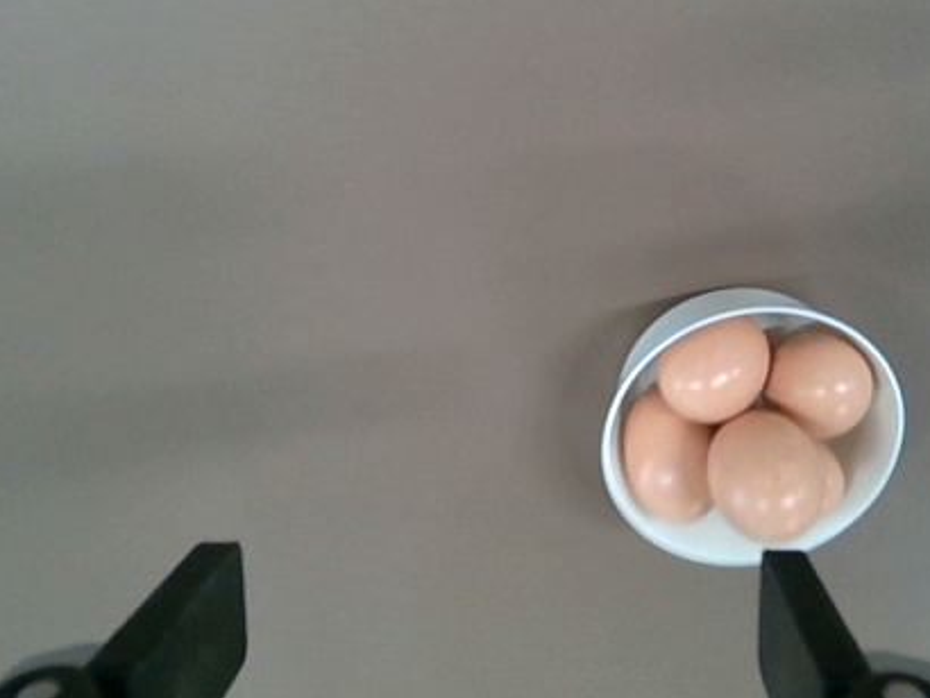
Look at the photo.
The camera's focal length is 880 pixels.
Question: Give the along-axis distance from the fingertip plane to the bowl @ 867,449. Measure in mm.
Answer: 185mm from the fingertips.

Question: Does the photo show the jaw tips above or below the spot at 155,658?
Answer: In the photo, the jaw tips are above the spot at 155,658.

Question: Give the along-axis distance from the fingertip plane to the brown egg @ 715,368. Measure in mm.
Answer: 161mm from the fingertips.

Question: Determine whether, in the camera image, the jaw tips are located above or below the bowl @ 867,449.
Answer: In the camera image, the jaw tips are below the bowl @ 867,449.

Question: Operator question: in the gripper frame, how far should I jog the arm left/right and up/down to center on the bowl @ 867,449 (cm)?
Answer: Shift 13.4cm right and 4.4cm down.

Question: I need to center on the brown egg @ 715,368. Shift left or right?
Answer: Pretty sure it's right.

